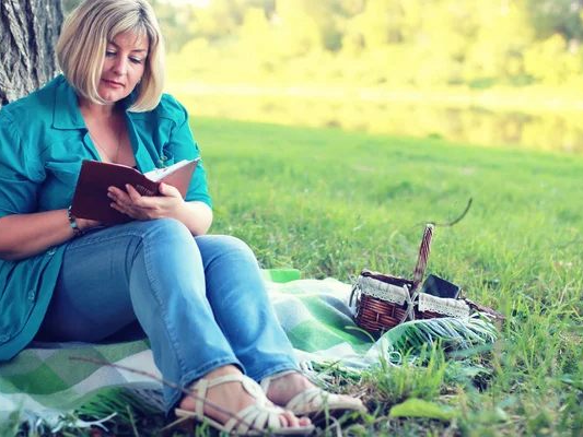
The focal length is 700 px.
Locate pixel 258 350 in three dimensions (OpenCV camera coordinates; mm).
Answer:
(-84, 336, 1781)

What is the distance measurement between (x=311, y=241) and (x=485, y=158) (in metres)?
5.22

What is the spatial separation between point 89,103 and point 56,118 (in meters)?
0.18

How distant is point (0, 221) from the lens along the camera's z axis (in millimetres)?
2029

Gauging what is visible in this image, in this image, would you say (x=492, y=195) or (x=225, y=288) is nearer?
(x=225, y=288)

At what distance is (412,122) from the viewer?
49.0ft

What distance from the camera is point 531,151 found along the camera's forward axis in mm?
9672

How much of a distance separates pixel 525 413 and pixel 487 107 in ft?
65.7

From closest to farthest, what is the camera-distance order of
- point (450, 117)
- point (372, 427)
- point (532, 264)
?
point (372, 427), point (532, 264), point (450, 117)

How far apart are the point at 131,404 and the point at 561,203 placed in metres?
4.41

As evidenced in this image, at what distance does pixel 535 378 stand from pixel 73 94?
5.48ft

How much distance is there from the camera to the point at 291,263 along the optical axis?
3.30 meters

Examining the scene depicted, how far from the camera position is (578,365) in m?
2.12

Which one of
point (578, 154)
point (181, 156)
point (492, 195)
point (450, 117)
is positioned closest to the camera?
point (181, 156)

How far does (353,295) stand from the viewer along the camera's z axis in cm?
259

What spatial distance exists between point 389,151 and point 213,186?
3.95 metres

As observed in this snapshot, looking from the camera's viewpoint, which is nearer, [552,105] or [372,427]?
[372,427]

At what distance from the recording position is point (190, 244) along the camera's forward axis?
1.87 meters

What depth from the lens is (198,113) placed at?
14.9 meters

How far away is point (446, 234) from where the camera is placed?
3.93 m

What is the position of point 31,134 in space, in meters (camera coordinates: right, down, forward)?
(-0.79, -0.25, 2.12)

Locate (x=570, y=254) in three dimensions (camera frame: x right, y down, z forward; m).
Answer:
(1.45, 0.18, 3.63)

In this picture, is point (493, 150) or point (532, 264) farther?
point (493, 150)
